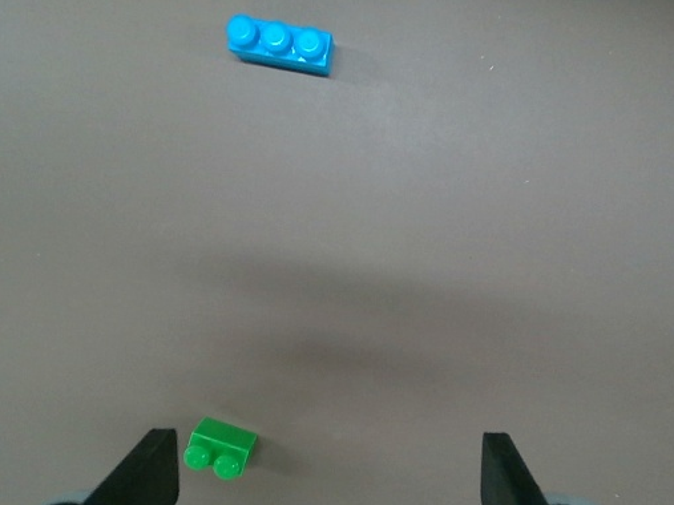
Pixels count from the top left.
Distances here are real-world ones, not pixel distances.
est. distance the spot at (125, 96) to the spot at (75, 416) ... 35.4 cm.
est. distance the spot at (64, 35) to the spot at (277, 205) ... 27.3 cm.
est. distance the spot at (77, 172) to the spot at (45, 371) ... 22.3 cm.
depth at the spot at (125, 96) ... 53.2 cm.
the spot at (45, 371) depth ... 58.1 cm.
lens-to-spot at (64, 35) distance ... 52.9 cm.
